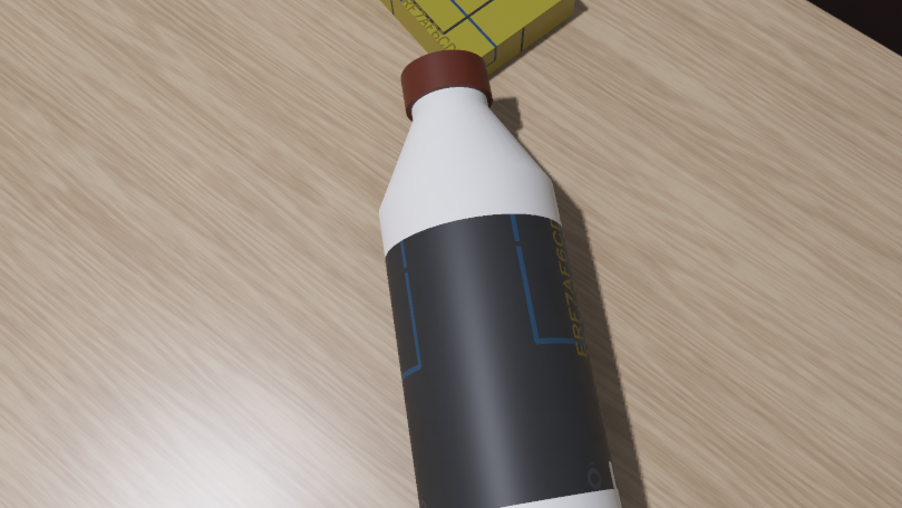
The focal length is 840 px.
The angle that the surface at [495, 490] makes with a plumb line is 76°.
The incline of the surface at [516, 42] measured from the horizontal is 90°.
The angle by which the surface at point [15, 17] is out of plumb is 90°.
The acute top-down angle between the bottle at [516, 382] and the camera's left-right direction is 81°.
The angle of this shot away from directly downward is 18°.
